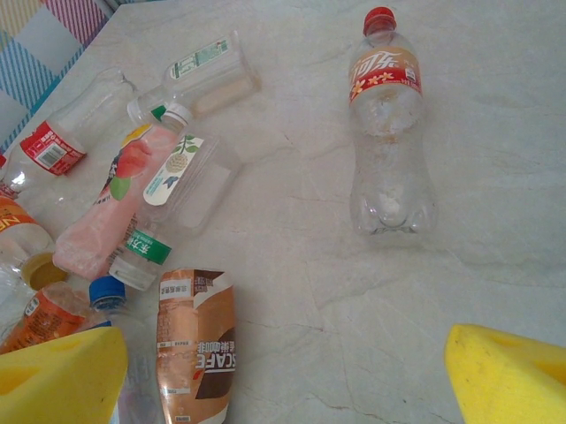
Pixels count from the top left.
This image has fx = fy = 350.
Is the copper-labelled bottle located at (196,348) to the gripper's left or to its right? left
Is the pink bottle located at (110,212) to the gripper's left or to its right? left
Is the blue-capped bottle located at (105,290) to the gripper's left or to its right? left
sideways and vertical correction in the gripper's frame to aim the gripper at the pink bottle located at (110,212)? left by 165 mm, down by 74 mm
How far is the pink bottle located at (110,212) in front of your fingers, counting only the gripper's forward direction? 230 mm
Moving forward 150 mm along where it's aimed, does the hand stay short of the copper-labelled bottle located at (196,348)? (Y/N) N
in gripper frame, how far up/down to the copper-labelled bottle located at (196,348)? down by 119 mm
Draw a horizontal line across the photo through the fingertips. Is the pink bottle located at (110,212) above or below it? above
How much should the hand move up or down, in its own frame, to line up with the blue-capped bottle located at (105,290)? down by 131 mm
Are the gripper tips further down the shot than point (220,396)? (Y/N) N
